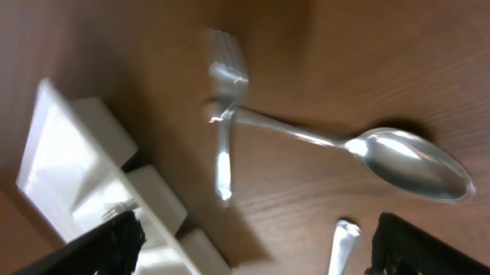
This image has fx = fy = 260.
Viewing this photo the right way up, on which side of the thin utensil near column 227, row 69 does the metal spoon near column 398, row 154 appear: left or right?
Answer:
Right
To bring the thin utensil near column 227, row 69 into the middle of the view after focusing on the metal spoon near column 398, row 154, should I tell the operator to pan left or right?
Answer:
Left
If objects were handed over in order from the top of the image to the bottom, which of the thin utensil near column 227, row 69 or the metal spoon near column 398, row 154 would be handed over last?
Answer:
The metal spoon
